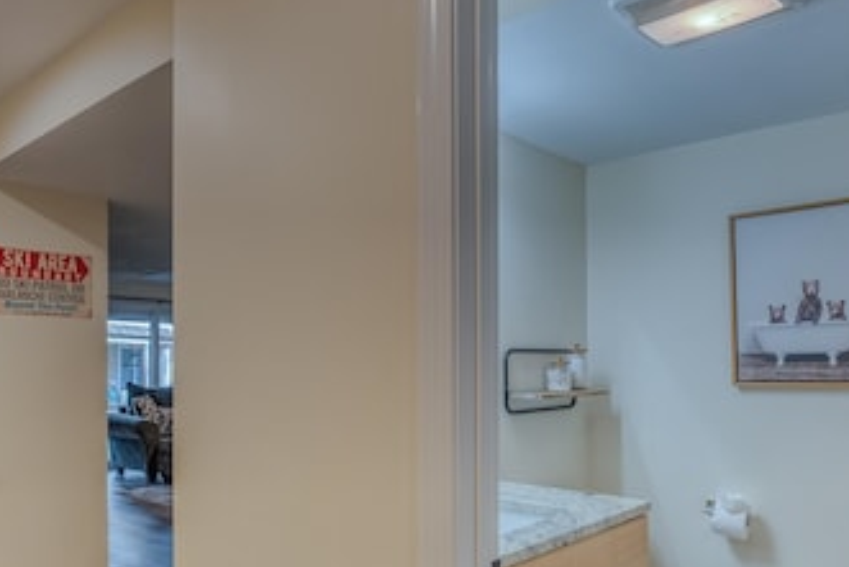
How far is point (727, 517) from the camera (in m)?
2.744
